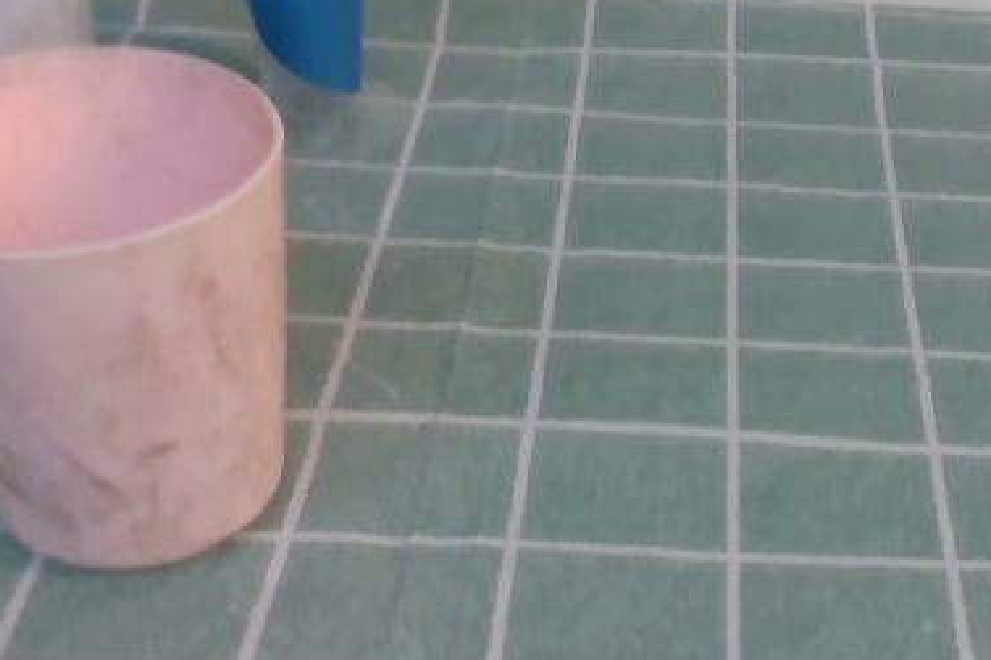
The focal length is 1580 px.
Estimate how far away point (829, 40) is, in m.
0.52
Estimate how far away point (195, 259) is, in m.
0.27
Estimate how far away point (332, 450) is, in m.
0.34
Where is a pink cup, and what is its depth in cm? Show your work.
Location: (95, 185)
Opposite edges: (98, 48), (98, 566)
Span in the image = 566 − 48 = 518 px
Real span ≈ 9.7 cm
Depth = focal length × real span / span in the image = 1580 × 9.7 / 518 = 29.6 cm
